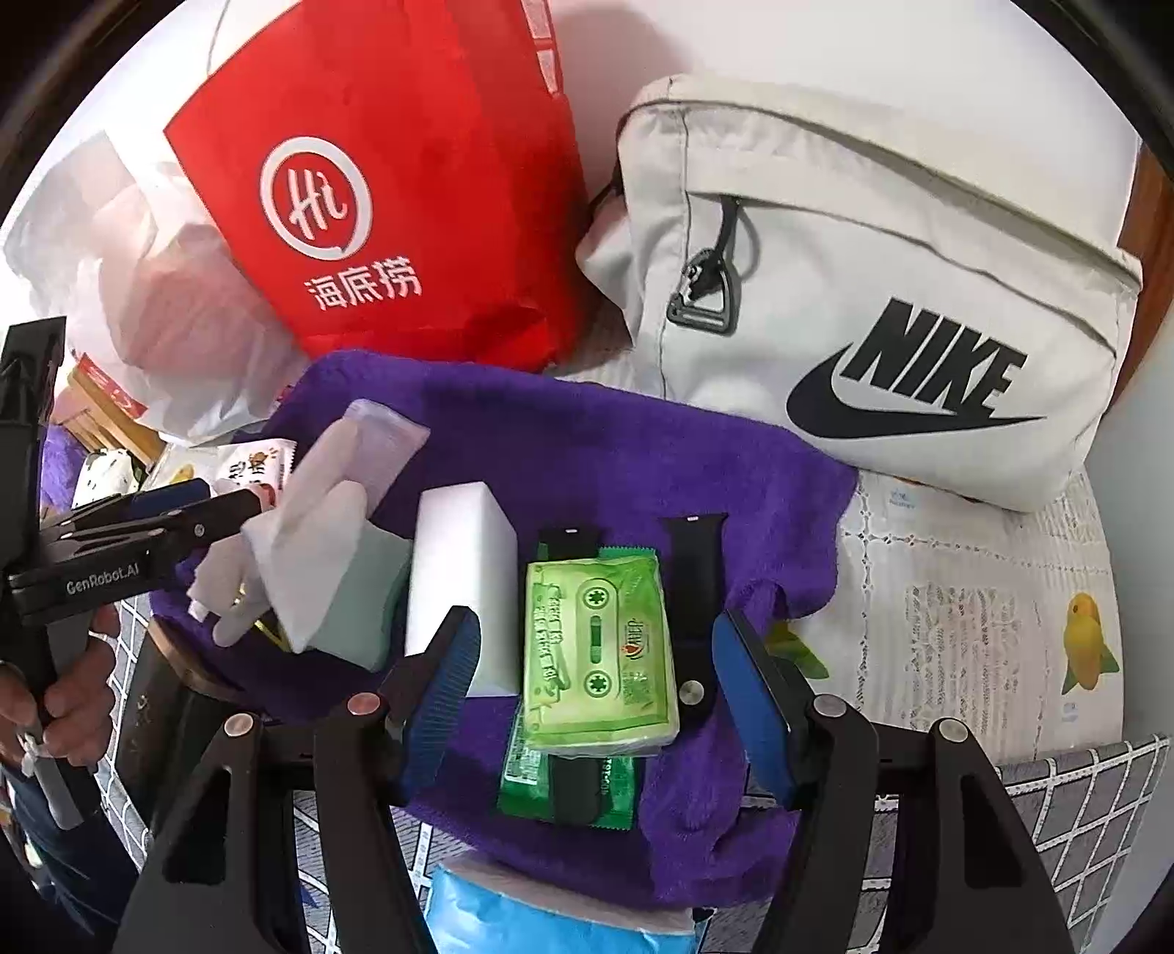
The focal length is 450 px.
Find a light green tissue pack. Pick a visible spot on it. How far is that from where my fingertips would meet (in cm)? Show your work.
Where the fingertips would meet: at (599, 622), depth ≈ 12.9 cm
Light green tissue pack: at (596, 684), depth ≈ 14.9 cm
Ahead = object depth - fingertip depth = 14.9 - 12.9 = 2.0 cm
Right of the fingertips ≈ -0.1 cm
Down from the fingertips ≈ 2.9 cm
Straight-line distance = √(ahead² + right² + down²) = √(2.0² + (-0.1)² + 2.9²) = 3.5 cm
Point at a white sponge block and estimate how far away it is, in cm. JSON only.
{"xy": [467, 544], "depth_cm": 16.5}
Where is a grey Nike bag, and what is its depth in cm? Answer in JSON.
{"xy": [858, 276], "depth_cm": 14.6}
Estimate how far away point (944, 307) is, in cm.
13.6
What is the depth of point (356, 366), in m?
0.276
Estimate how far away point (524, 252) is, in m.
0.205
